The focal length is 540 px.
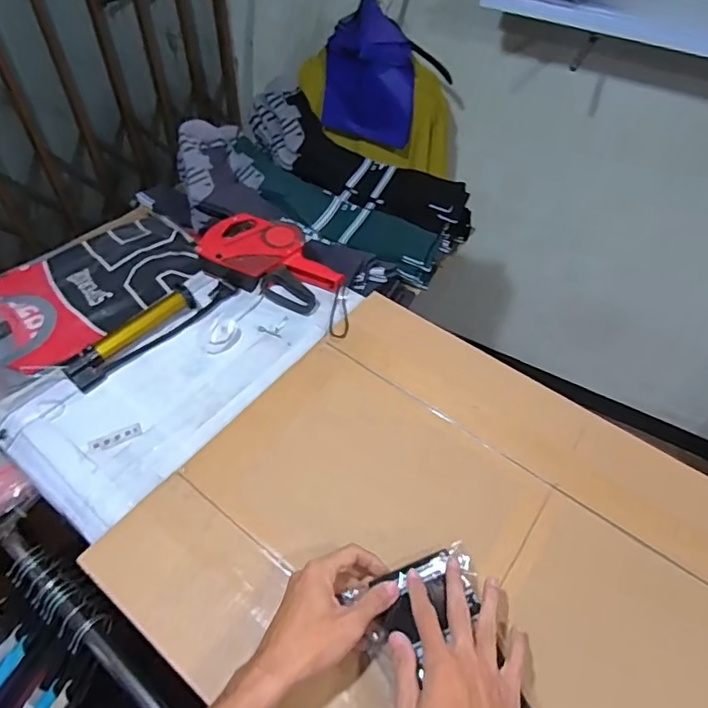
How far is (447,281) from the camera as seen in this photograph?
1799mm

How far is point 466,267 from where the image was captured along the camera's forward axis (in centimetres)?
176.6

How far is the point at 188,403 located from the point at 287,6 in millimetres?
1516

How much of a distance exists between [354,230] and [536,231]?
824 mm

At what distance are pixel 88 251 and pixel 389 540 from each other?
2.355 ft

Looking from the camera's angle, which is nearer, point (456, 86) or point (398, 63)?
point (398, 63)

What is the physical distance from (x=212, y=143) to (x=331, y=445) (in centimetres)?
69.5

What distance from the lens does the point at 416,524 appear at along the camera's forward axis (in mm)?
629

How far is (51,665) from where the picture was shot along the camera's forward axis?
742mm

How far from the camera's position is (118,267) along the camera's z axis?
0.92 m

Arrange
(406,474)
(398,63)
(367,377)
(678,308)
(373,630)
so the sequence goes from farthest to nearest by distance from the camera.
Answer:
(678,308)
(398,63)
(367,377)
(406,474)
(373,630)

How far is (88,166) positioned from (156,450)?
157.5 centimetres

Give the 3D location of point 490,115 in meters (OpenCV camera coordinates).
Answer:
(0.400, -0.701, 1.519)

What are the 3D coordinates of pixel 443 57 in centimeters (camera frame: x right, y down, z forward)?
(25.9, -85.5, 149.0)

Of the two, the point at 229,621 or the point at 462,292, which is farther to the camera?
the point at 462,292

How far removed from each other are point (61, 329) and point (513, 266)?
1.31m

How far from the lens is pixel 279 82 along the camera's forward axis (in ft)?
3.90

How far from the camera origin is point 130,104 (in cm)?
182.6

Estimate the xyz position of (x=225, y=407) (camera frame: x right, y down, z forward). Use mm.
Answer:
(-165, 68, 708)

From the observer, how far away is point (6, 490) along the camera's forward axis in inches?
27.84

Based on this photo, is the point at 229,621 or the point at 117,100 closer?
the point at 229,621

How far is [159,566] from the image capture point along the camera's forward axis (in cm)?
57.0

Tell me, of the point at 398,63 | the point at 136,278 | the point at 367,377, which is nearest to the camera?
the point at 367,377
